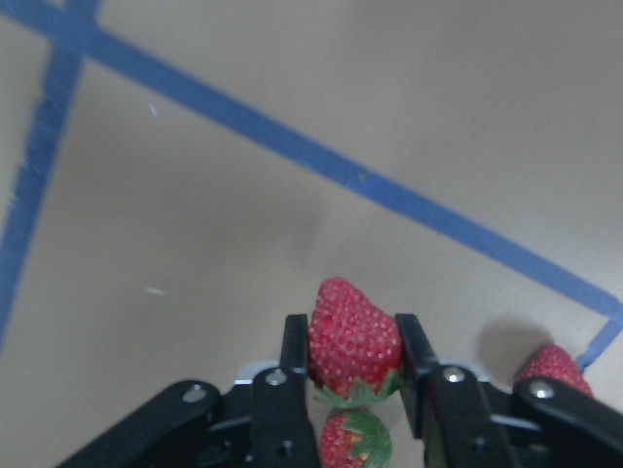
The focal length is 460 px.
The spot at pixel x=379, y=348 and the spot at pixel x=357, y=20: distance?
[A] 6.7 inches
[B] 3.8 inches
B
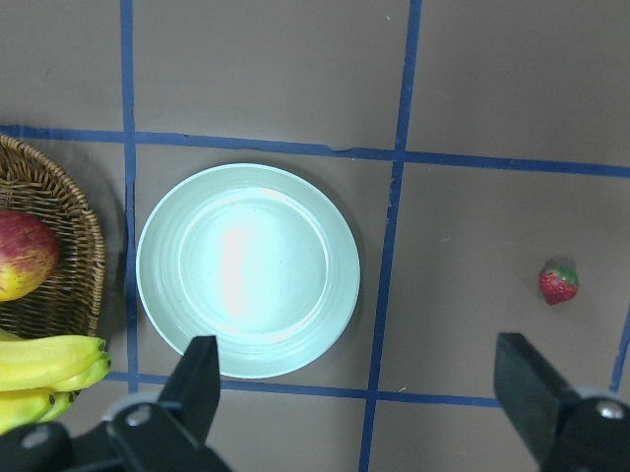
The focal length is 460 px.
The spot at pixel x=404, y=73 and the spot at pixel x=141, y=100: distance?
[A] 16.7 inches
[B] 9.0 inches
B
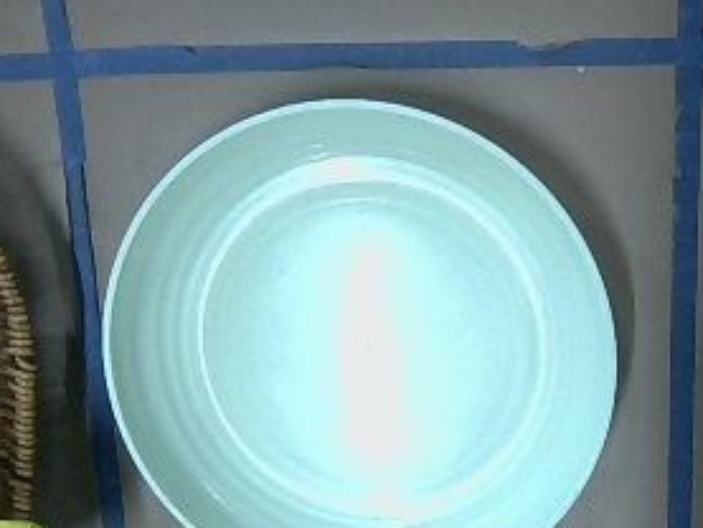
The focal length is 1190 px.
The spot at pixel x=630, y=503 and the spot at pixel x=74, y=440: distance?
[A] 9.1 inches
[B] 6.3 inches
[C] 4.3 inches
A
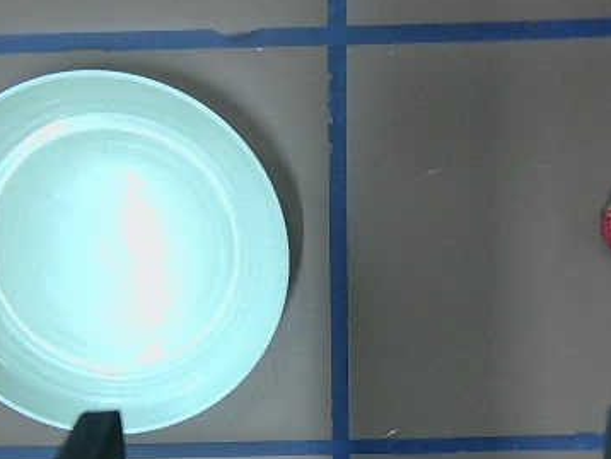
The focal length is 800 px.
The spot at pixel x=444, y=52 and the spot at pixel x=603, y=287: distance?
[A] 2.7 inches
[B] 6.2 inches
[C] 1.7 inches
[D] 4.1 inches
B
